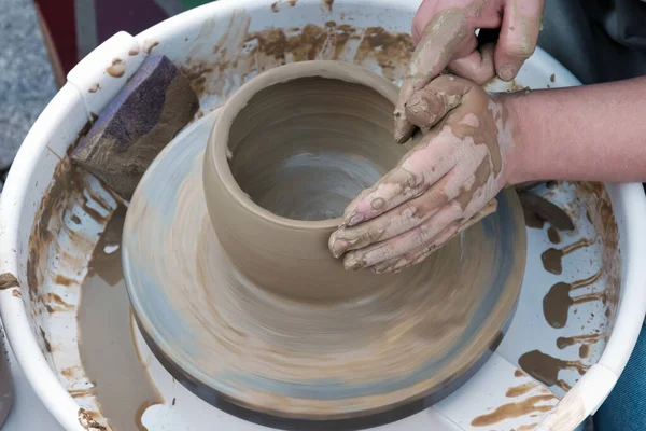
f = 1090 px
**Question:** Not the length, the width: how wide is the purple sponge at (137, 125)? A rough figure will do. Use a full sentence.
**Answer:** For the purple sponge at (137, 125), the width is 6 centimetres.

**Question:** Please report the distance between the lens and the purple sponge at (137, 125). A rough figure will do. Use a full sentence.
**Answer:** In camera coordinates, the purple sponge at (137, 125) has a depth of 88 centimetres.

